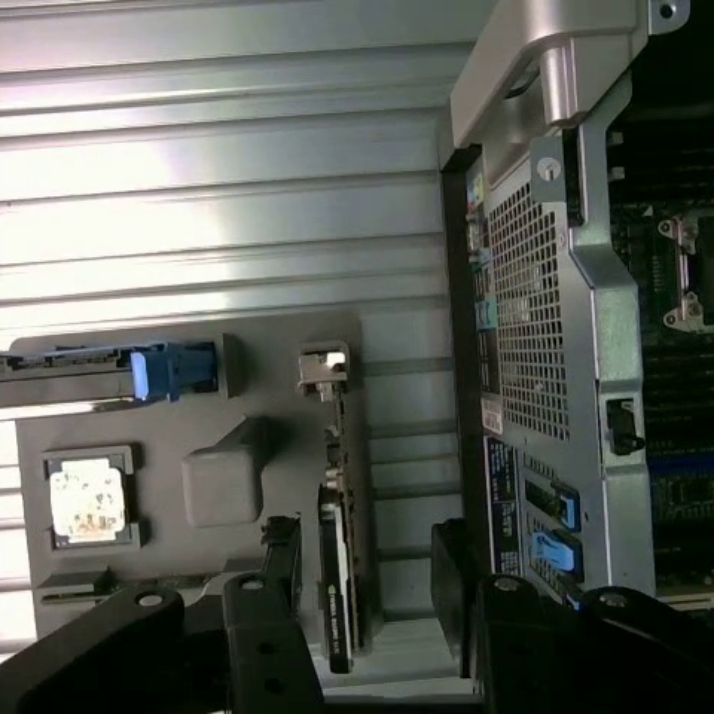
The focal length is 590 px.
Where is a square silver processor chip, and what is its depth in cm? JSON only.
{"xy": [87, 491], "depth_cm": 34.8}
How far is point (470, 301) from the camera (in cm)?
35.2
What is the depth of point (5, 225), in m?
0.368
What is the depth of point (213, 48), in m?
0.363
